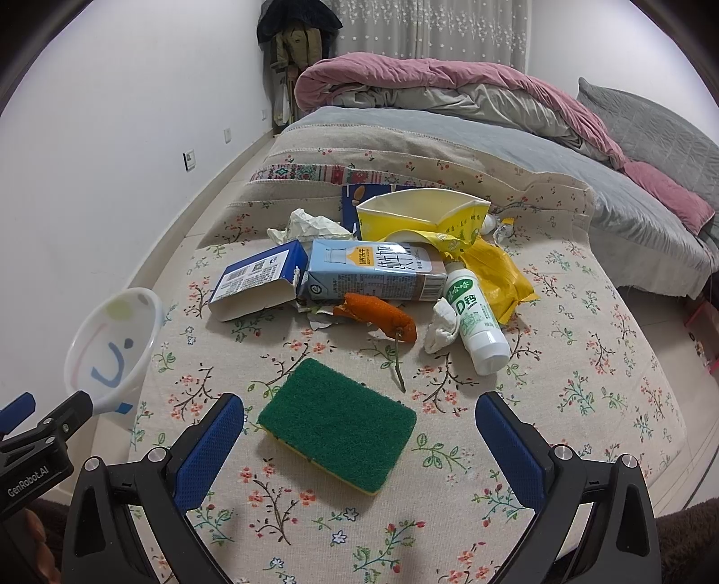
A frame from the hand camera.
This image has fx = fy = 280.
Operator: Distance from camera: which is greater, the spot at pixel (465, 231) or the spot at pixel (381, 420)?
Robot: The spot at pixel (465, 231) is the farther one.
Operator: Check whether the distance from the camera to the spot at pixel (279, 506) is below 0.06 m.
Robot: no
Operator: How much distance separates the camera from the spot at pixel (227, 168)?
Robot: The spot at pixel (227, 168) sits about 1.296 m away.
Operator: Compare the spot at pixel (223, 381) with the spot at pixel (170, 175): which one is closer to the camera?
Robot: The closer one is the spot at pixel (223, 381).
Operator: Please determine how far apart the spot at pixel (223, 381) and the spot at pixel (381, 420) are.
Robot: Roughly 0.134 m.
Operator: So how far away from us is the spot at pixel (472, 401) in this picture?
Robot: Roughly 0.196 m from the viewpoint.
